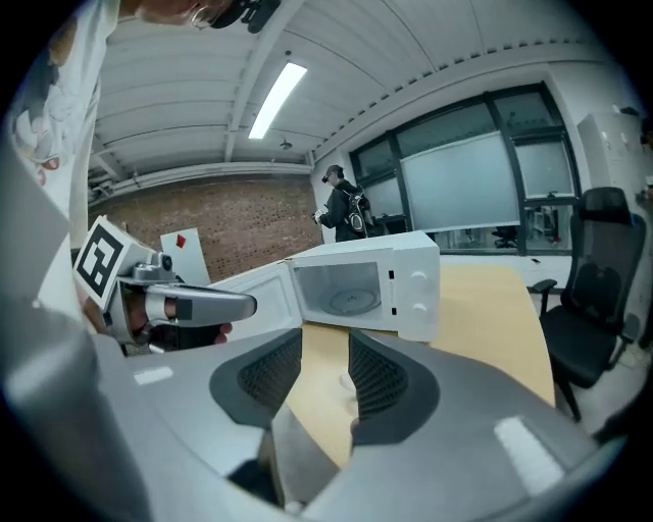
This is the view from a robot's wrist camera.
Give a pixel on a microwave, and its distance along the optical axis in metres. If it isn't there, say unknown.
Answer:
(366, 285), 0.62 metres
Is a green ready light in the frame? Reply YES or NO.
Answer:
NO
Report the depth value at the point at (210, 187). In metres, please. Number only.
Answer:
2.19
